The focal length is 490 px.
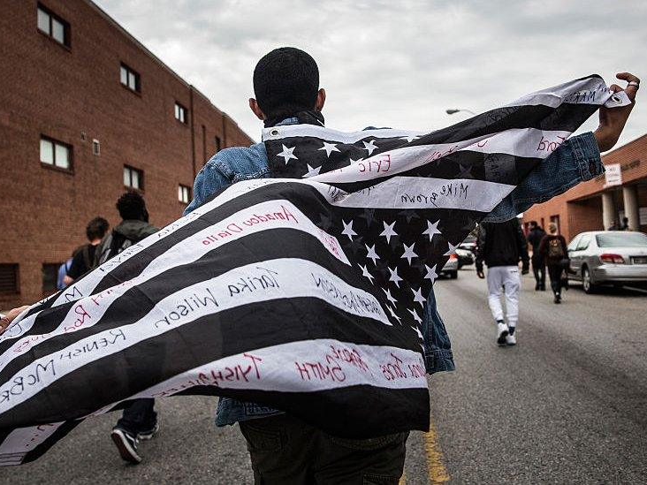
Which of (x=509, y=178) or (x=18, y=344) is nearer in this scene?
(x=18, y=344)

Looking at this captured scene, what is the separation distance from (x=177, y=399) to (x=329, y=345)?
449 cm

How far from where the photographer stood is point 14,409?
115 cm

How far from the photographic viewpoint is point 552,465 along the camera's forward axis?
10.3 ft

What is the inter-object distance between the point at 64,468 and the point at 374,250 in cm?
321

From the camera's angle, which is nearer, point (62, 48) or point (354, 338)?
point (354, 338)

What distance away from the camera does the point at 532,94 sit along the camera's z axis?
1.95 m

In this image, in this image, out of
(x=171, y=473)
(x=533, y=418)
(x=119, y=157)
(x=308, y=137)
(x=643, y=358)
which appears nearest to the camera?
(x=308, y=137)

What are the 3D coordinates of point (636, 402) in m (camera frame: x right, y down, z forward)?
(2.69, 1.37, 4.28)

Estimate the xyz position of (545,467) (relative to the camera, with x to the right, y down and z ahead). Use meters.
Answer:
(1.39, 1.41, 3.12)

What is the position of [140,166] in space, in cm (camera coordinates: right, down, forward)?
(-805, -335, 2161)

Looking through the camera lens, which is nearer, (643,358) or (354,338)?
(354,338)

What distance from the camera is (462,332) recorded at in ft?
26.6

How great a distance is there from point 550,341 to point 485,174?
6.06m

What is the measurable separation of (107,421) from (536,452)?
3.78 m

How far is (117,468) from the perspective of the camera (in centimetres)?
350

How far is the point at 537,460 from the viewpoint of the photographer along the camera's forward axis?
3.23 metres

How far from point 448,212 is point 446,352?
522 millimetres

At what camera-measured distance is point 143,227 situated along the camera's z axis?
4077 millimetres

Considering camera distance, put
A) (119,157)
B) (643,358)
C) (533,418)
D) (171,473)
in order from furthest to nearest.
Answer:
(119,157) > (643,358) > (533,418) > (171,473)

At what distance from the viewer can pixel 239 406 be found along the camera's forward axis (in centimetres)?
160

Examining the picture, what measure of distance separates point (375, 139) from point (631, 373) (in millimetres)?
4823

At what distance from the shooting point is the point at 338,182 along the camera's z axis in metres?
1.63
